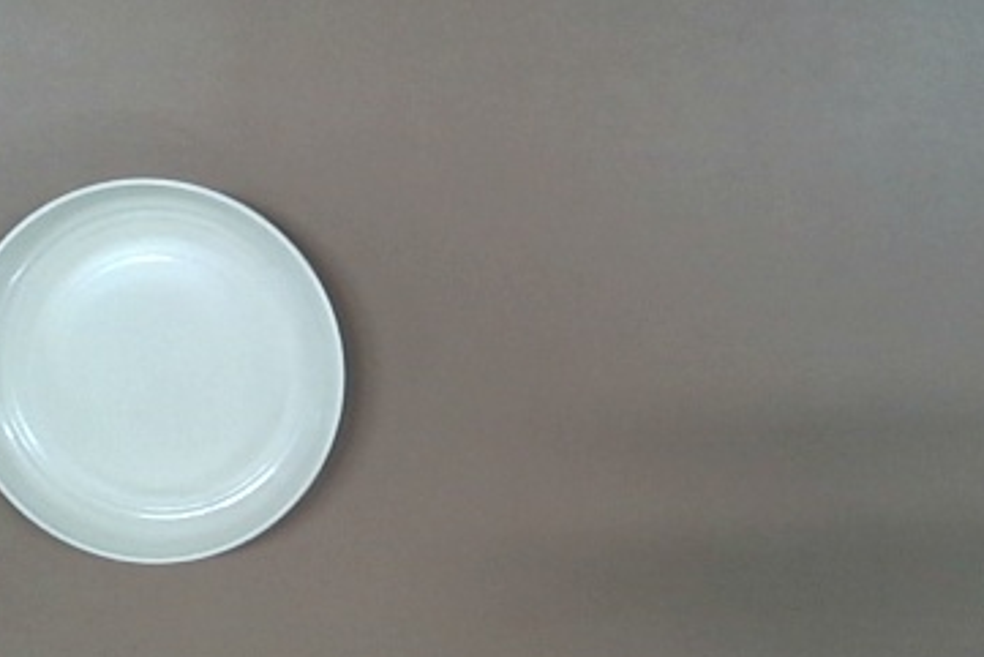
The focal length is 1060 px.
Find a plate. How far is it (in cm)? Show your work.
Position in the image: (145, 344)
Opposite edges: (149, 181), (149, 562)
Size in pixels = 562 − 181 = 381 px
Real size ≈ 19.9 cm
Depth = focal length × real size ÷ size in pixels = 1060 × 19.9 ÷ 381 = 55.4 cm
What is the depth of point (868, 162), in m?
0.54
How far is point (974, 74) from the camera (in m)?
0.53
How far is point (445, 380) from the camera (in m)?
0.56
